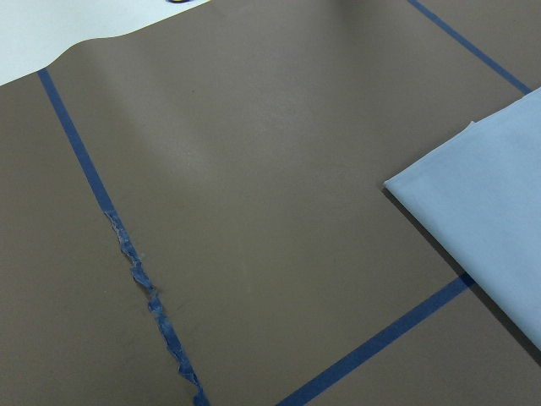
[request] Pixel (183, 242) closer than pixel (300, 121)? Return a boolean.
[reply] True
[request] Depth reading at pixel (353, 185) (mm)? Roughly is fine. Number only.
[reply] 340
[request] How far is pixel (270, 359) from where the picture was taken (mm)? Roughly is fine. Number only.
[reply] 276
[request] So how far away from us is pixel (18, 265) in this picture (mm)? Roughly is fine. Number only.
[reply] 312
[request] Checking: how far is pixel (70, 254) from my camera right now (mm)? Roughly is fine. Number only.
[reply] 315
